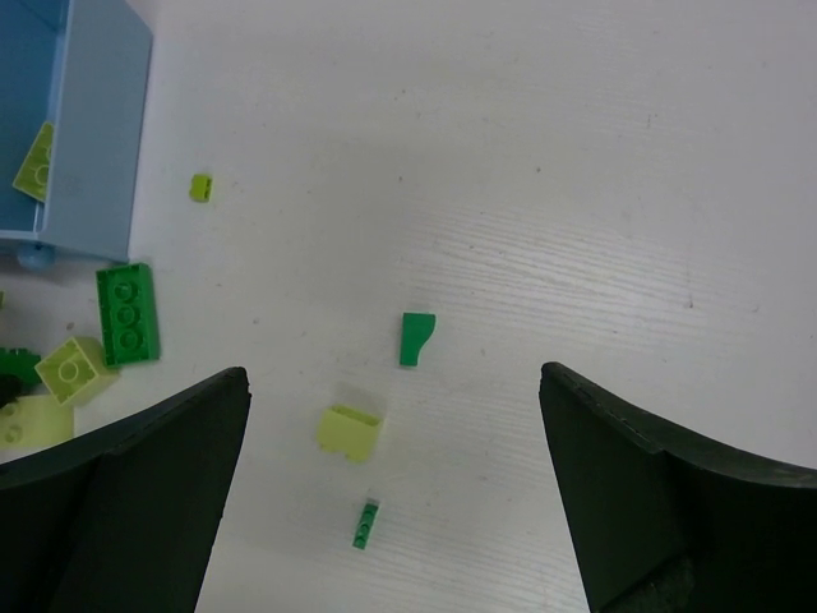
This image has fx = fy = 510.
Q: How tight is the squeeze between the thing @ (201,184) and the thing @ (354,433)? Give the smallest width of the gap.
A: Around 160 millimetres
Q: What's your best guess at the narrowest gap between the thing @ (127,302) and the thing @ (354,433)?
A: Around 118 millimetres
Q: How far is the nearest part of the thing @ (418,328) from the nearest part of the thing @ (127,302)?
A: Around 154 millimetres
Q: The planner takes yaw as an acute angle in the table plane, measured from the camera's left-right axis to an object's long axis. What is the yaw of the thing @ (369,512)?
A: Around 71°
